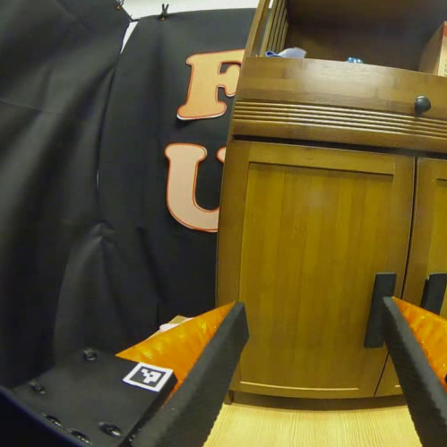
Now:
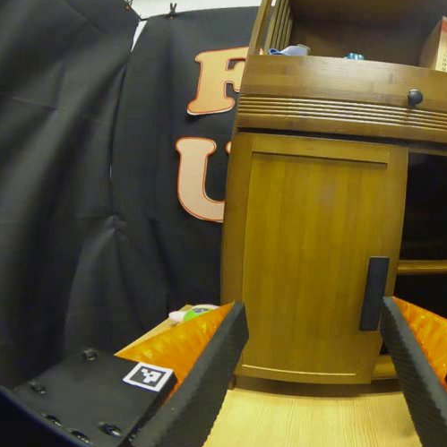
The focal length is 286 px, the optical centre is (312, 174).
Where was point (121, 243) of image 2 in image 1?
[109, 252]
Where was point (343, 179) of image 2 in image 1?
[347, 191]
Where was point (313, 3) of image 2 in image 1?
[311, 5]
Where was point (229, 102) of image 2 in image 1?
[221, 107]
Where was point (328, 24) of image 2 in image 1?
[324, 27]
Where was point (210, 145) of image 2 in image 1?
[200, 152]
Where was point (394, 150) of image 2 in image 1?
[400, 160]
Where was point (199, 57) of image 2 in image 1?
[190, 60]
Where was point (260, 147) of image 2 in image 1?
[257, 156]
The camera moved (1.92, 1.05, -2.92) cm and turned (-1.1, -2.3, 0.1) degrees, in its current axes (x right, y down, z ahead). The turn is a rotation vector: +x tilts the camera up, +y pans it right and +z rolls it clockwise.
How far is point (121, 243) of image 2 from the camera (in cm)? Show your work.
In image 1: (109, 252)
Lens distortion: too large to triangulate
Depth by eye ≈ 86.2 cm
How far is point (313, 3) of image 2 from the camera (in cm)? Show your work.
In image 1: (311, 5)
Lens distortion: too large to triangulate
Depth by eye ≈ 76.4 cm
